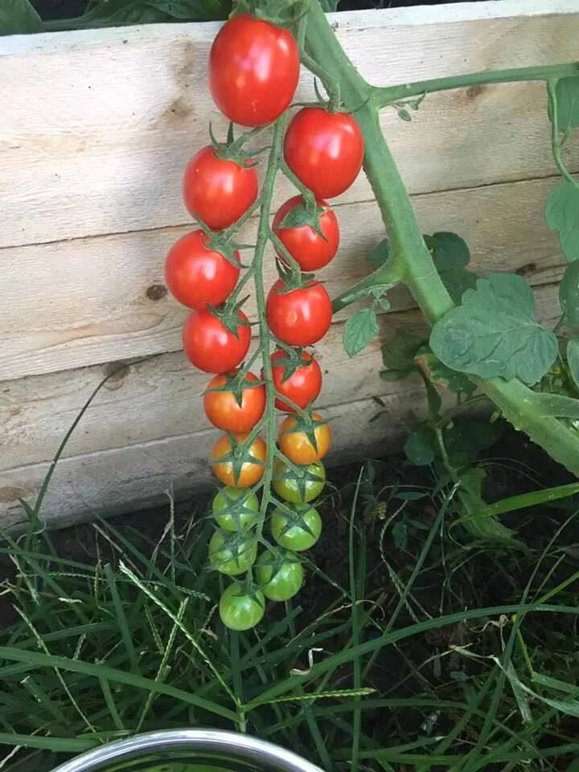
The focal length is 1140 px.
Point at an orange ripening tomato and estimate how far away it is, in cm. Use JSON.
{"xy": [232, 408], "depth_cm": 44.3}
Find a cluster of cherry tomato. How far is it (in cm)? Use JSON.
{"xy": [290, 313], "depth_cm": 42.3}
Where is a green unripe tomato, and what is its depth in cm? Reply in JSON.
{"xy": [279, 575], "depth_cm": 46.2}
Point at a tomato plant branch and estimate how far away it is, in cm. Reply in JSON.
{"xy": [261, 312], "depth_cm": 42.4}
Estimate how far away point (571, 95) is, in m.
0.422
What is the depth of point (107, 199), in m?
0.447
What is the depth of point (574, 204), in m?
0.428
